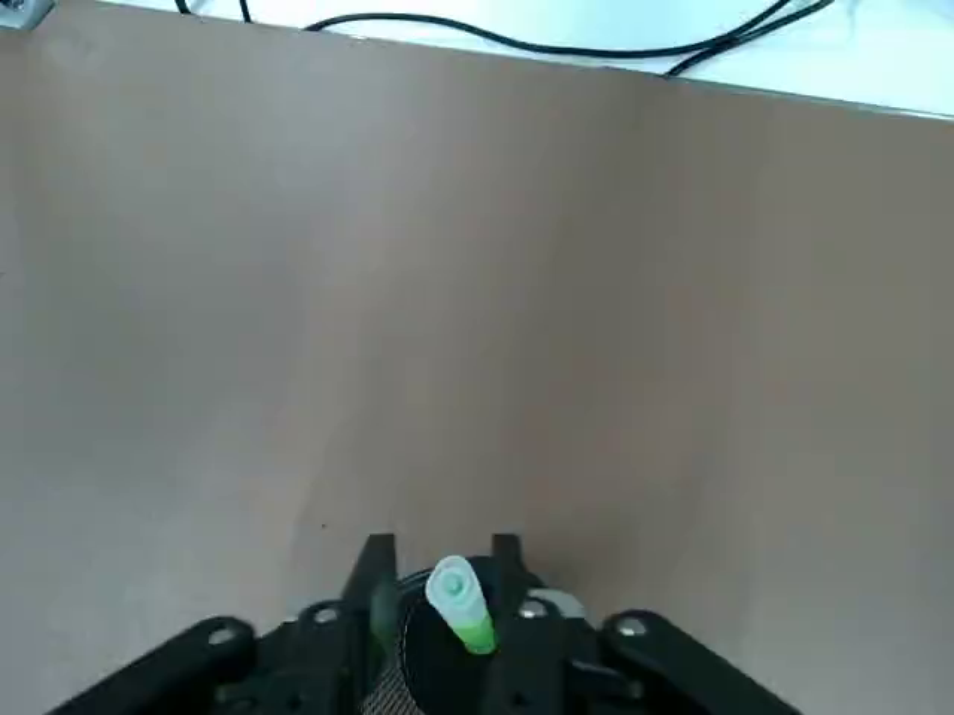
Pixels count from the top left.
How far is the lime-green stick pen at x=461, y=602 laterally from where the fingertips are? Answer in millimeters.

Right 4 mm

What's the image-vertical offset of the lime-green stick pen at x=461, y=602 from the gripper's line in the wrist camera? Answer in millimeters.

Down 10 mm

